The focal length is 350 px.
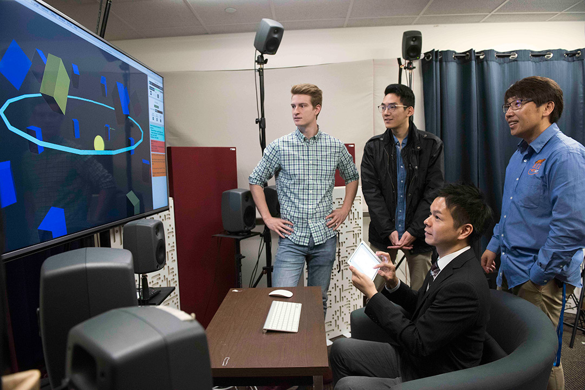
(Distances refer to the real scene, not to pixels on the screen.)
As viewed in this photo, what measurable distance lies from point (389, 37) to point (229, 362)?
11.5 ft

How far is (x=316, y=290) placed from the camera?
69.2 inches

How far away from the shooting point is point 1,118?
1051 millimetres

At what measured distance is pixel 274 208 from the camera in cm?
274

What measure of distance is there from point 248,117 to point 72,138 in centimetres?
246

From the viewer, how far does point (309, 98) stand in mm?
2199

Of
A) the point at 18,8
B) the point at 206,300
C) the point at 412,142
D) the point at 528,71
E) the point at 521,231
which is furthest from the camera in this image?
the point at 528,71

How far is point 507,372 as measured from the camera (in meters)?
1.08

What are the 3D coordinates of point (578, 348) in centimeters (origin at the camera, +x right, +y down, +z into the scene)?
(214, 114, 265)

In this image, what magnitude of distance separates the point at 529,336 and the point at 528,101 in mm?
1095

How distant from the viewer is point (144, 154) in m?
1.98

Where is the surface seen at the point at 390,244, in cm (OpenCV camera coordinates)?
(63, 32, 229)

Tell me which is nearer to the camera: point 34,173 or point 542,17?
point 34,173

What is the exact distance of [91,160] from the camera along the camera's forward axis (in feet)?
4.86

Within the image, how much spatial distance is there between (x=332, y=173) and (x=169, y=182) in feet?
4.05

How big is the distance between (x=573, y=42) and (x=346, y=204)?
3.19 meters

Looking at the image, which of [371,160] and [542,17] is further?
[542,17]

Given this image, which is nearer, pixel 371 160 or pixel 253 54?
pixel 371 160

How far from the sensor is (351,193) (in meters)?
2.44

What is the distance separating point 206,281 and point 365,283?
71.1 inches

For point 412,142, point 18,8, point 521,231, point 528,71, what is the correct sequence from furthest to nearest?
point 528,71 > point 412,142 > point 521,231 > point 18,8

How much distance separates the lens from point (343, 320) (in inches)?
112

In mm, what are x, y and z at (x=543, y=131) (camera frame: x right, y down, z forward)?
(1194, -301, 1689)
